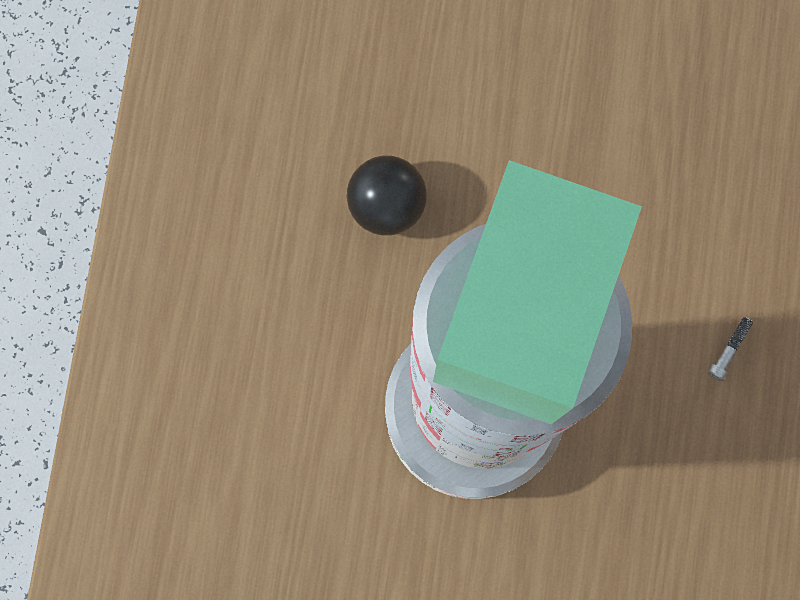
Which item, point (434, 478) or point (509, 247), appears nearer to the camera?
point (509, 247)

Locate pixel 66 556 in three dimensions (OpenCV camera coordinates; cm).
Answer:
(-16.1, 12.4, 68.8)

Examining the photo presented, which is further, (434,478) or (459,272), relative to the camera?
(434,478)

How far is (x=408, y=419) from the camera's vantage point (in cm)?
66.3

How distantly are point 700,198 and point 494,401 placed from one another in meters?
0.337

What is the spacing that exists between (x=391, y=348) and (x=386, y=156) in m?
0.094

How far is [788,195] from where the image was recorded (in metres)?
0.717

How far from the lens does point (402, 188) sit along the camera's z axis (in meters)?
0.679

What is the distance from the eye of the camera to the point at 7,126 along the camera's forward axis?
62.30 inches

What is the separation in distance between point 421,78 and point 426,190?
68 millimetres

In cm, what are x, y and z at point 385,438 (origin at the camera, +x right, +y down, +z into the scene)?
(-0.7, 6.8, 69.7)

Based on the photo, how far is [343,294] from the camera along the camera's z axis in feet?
2.325

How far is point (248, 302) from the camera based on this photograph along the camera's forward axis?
0.708m

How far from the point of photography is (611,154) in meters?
0.720

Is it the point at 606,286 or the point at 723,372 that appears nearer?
the point at 606,286

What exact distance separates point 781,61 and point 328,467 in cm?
30.9

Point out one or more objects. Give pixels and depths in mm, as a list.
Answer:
- bolt (730, 350): 696 mm
- ball (386, 195): 677 mm

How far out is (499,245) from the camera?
0.373 meters
